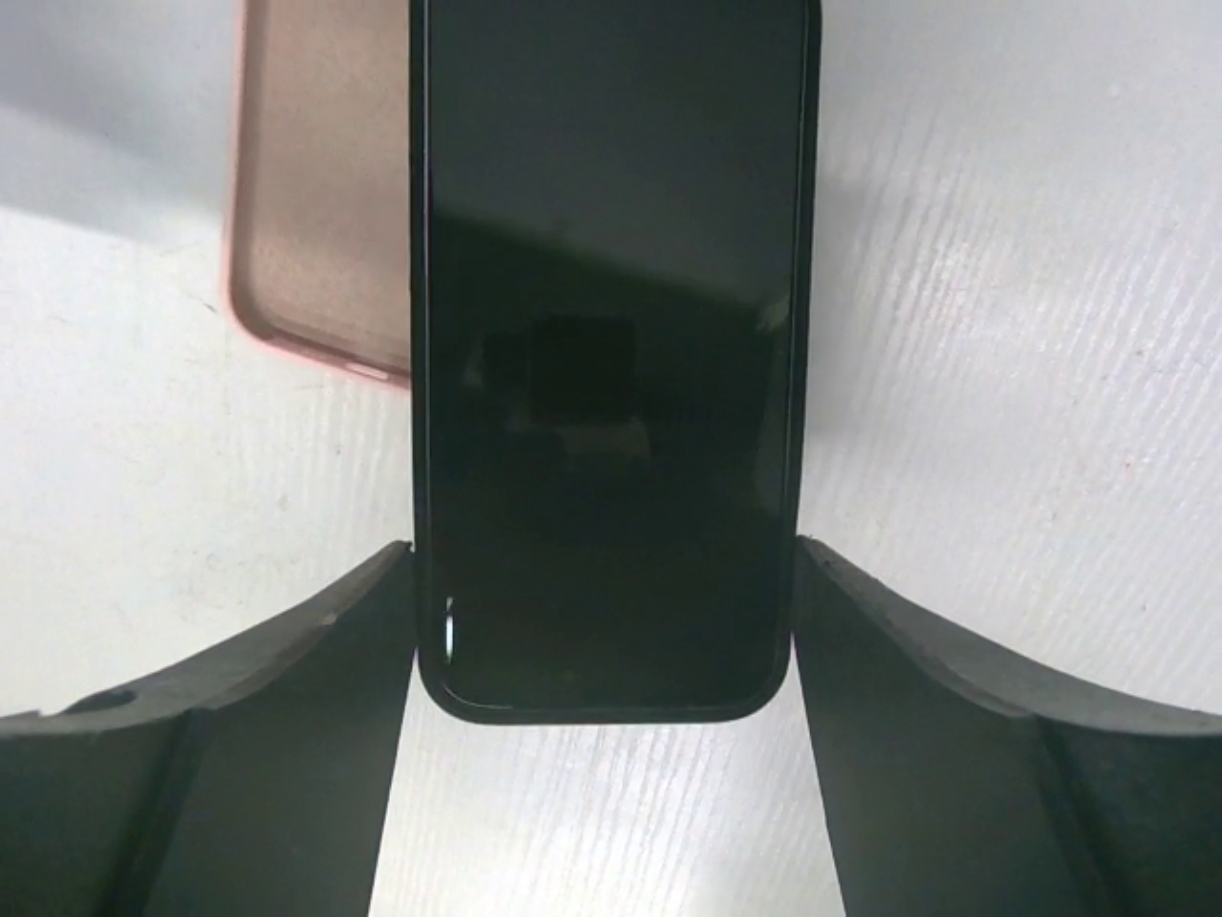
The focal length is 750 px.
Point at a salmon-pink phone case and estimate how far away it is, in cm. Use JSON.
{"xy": [316, 239], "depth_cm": 18.4}
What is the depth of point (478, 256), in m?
0.13
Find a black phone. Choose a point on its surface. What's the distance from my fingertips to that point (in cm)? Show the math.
Where the fingertips would meet: at (606, 556), depth ≈ 14.9 cm
Black phone: at (613, 151), depth ≈ 12.6 cm
Ahead = object depth - fingertip depth = 12.6 - 14.9 = -2.3 cm
Right of the fingertips ≈ 0.1 cm
Down from the fingertips ≈ -7.1 cm
Distance = √(ahead² + right² + down²) = √((-2.3)² + 0.1² + (-7.1)²) = 7.5 cm
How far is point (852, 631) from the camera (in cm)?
10.7
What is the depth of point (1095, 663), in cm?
19.6
